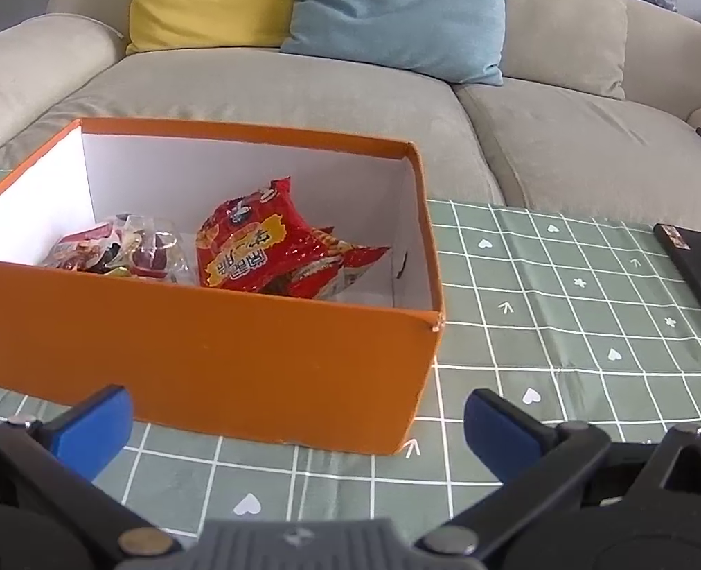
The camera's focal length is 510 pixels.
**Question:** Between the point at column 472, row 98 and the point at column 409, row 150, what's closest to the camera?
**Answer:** The point at column 409, row 150.

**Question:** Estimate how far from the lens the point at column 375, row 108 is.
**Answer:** About 74.2 cm.

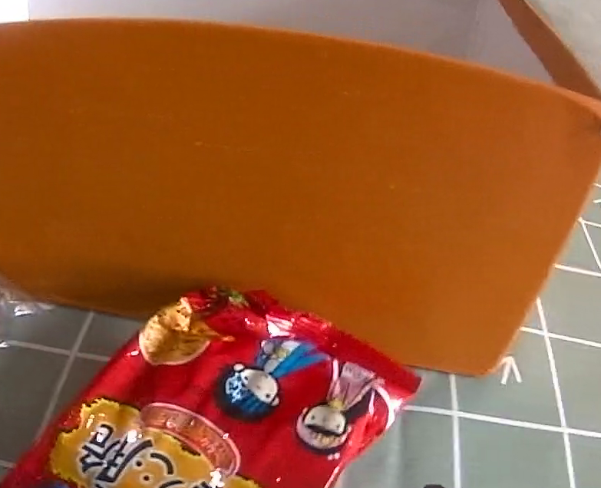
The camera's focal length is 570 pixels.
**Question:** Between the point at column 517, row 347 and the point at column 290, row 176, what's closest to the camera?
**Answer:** The point at column 290, row 176.

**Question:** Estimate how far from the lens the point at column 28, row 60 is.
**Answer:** About 14.3 cm.

